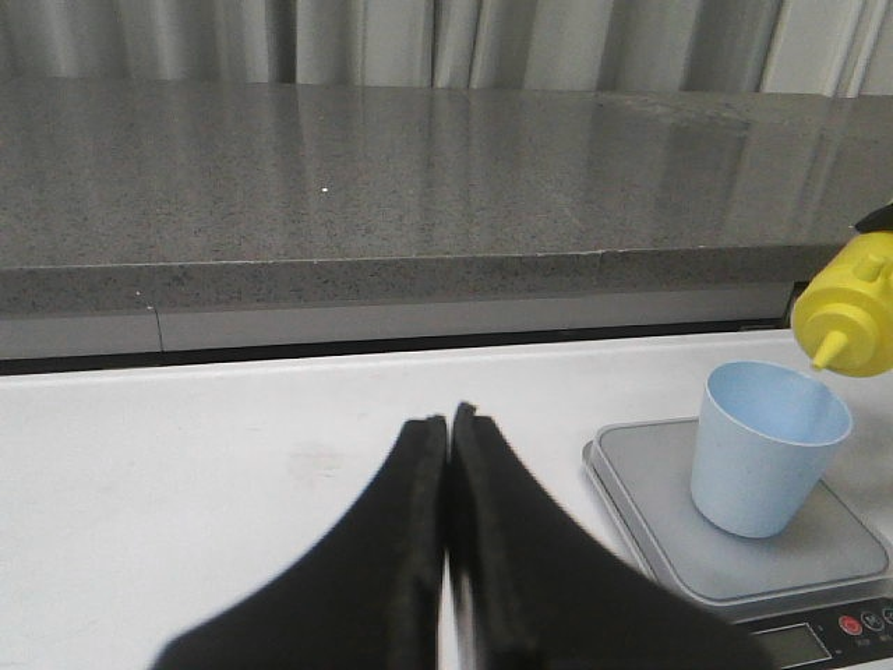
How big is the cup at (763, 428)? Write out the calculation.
Actual size ≈ 9.9 cm
Edge pixels: (706, 515), (800, 373)
Size in the image = √((800 − 706)² + (515 − 373)²) = 170 px
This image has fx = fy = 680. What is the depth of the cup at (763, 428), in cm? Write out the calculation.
Distance = focal length × actual size / size in the image = 680 × 9.9 / 170 = 39.6 cm
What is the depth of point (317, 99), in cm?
100.0
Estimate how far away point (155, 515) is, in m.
0.44
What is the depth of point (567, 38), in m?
1.16
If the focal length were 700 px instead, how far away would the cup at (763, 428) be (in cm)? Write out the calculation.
Distance = focal length × actual size / size in the image = 700 × 9.9 / 170 = 40.8 cm
